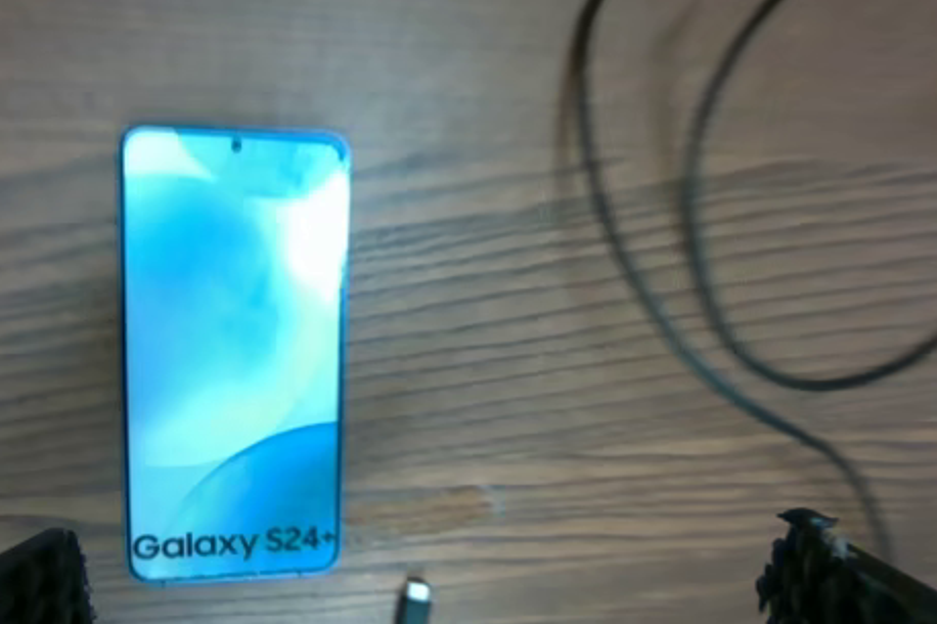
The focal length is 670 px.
Setting something down next to the phone at (x=238, y=350) but not between the charger at (x=700, y=266) and the phone at (x=238, y=350), which side of the phone at (x=238, y=350) should it go, right or left?
Left

Viewed in portrait after an anticlockwise quarter-turn, does the phone at (x=238, y=350) lie toward the top or bottom?
Bottom

Taking max over x of the image's centre point and the charger at (x=700, y=266), which would be picked, the centre or the object?
The object

